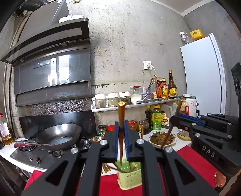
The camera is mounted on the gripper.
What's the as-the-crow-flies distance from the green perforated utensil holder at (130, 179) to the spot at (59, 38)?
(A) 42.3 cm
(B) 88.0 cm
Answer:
B
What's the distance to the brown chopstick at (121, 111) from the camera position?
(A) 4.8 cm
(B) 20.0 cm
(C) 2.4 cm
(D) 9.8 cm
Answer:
D
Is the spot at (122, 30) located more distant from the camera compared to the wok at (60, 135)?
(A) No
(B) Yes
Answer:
B
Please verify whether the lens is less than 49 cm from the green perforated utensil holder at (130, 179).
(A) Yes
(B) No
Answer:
A
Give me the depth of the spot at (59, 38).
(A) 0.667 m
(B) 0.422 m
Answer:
B
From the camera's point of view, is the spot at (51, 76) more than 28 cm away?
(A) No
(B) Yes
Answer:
B
